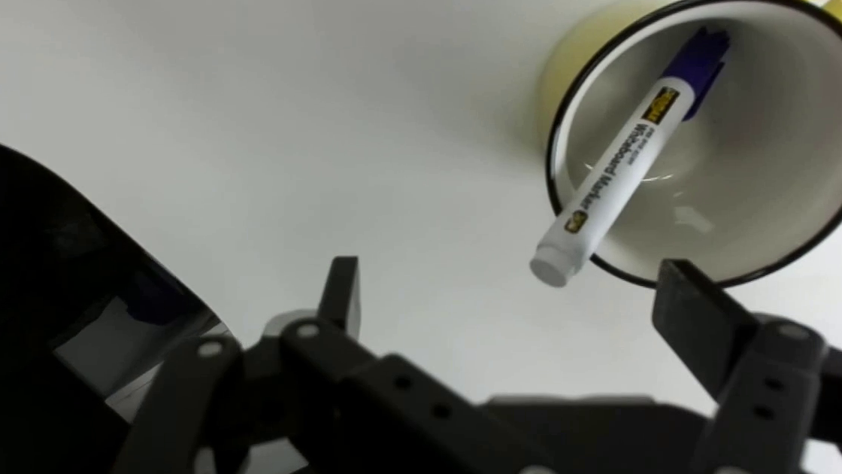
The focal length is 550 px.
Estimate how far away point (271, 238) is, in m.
0.302
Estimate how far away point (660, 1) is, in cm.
23.5
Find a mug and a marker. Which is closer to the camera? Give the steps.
Mug: pixel (756, 178), depth ≈ 20.3 cm
Marker: pixel (570, 242), depth ≈ 15.8 cm
Depths: 15.8 < 20.3
Closer: marker
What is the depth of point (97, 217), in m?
0.504
